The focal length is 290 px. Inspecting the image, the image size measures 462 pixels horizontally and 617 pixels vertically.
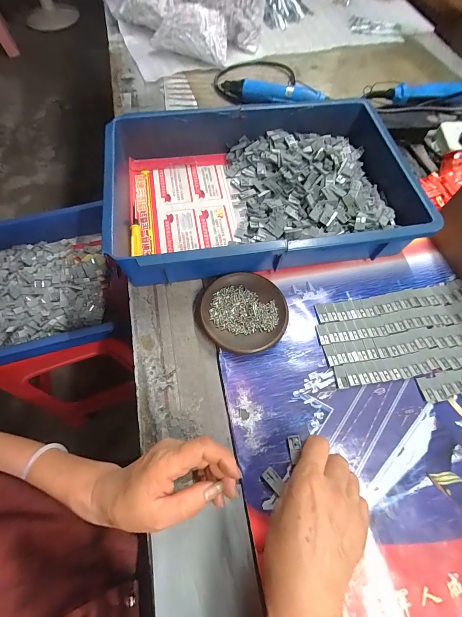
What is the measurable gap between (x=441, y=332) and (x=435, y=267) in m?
0.107

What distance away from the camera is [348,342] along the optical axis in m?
0.381

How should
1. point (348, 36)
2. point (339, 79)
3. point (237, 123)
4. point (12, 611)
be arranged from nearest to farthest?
point (12, 611) < point (237, 123) < point (339, 79) < point (348, 36)

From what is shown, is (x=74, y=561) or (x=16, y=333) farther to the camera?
(x=16, y=333)

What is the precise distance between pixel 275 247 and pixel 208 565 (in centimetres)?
33.3

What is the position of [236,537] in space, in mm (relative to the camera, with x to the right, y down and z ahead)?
(5, 224, 286)

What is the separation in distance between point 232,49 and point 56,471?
88.8cm

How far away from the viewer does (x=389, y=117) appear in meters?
0.535

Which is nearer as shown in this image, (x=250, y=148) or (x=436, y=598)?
(x=436, y=598)

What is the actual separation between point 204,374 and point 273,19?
3.034ft

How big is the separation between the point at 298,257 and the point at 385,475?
0.883ft

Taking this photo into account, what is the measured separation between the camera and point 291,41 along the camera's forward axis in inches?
27.97

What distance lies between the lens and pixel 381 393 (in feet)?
1.167

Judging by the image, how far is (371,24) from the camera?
751mm

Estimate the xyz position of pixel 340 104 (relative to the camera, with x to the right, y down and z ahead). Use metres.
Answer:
(0.186, -0.346, 0.496)

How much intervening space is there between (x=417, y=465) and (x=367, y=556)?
0.107 meters

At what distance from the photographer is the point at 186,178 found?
491 mm

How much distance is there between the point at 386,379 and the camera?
1.185 feet

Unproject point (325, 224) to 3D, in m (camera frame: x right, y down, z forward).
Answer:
(0.140, -0.125, 0.435)

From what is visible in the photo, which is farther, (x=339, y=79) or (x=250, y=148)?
(x=339, y=79)

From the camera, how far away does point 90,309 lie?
0.561 meters

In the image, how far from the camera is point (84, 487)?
0.277 metres

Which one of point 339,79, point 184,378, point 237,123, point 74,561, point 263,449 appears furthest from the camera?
point 339,79
